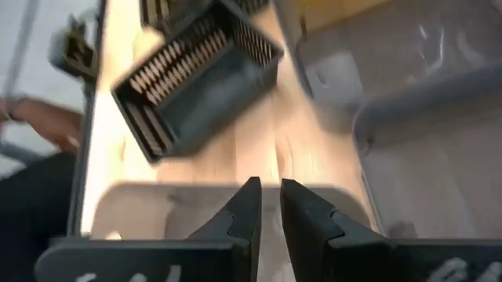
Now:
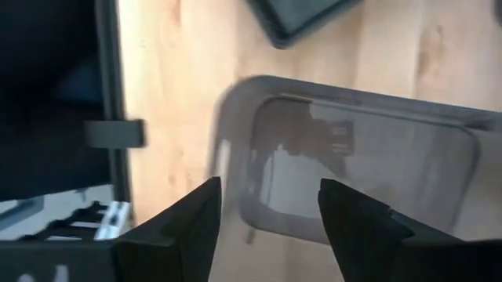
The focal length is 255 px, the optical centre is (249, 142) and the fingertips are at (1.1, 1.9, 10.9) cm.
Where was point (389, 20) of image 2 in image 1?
[253, 138]
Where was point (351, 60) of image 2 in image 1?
[231, 168]
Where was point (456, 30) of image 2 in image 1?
[298, 137]
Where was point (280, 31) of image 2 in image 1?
[151, 154]
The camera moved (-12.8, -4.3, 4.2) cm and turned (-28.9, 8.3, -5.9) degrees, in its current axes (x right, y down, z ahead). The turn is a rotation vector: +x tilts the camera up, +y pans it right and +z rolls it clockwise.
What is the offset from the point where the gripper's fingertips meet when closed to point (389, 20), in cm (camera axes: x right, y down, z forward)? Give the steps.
Match in image 1: (253, 138)
Lens distortion: small
Corrected for the turn = (253, 138) rotated by (28.9, -8.3, 5.9) degrees = (221, -6)
Parallax in x = 221 - 389 = -168 px
Pixels from centre = 221 - 249 = -28 px
Depth = (focal length * move right - pixels from centre * move ahead) / parallax = (255 * (-12.8) - (-28) * 4.2) / (-168) = (-3264 - (-117.6)) / (-168) = -3146.4 / (-168) = 18.7 cm
Right of the camera: about 10.4 cm
Down from the camera: about -9.1 cm
From the fingertips = (right, down, depth) - fingertips = (10.4, -9.1, 18.7) - (1.1, 1.9, 10.9) = (9.3, -11.0, 7.8) cm
Between the fingers? no
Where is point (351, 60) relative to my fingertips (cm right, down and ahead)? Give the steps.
Match in image 1: (231, 168)
Lens distortion: small
Corrected for the turn = (231, 168) rotated by (28.9, -8.3, 5.9) degrees = (194, 28)
Parallax in x = 194 - 351 = -157 px
Pixels from centre = 194 - 249 = -55 px
Depth = (focal length * move right - pixels from centre * move ahead) / parallax = (255 * (-12.8) - (-55) * 4.2) / (-157) = (-3264 - (-231)) / (-157) = -3033 / (-157) = 19.3 cm
Right of the camera = (x - centre x) * depth / focal length = (351 - 249) * 19.3 / 255 = 7.7 cm
Down from the camera = (y - centre y) * depth / focal length = (60 - 142) * 19.3 / 255 = -6.2 cm
From the fingertips = (right, down, depth) - fingertips = (7.7, -6.2, 19.3) - (1.1, 1.9, 10.9) = (6.6, -8.1, 8.4) cm
Between the fingers? no
